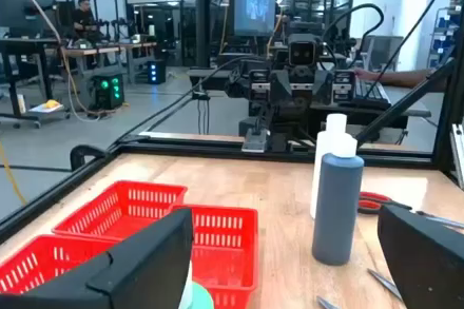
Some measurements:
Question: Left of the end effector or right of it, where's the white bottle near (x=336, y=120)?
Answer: Right.

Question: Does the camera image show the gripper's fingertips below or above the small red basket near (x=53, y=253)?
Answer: Above.

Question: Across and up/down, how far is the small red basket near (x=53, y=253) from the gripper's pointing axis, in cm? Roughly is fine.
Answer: Left: 22 cm, down: 17 cm.

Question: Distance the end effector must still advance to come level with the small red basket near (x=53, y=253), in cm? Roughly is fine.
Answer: 21 cm.

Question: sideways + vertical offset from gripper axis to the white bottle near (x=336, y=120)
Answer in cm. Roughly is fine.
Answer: Right: 10 cm, down: 5 cm.

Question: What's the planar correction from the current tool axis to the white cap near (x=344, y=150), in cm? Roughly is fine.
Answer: Right: 9 cm, down: 7 cm.

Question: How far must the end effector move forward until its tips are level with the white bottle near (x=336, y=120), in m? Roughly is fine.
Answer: 0.33 m.

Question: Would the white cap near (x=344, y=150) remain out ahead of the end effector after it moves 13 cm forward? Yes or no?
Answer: Yes.

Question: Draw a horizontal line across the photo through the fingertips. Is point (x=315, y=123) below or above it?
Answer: Above.

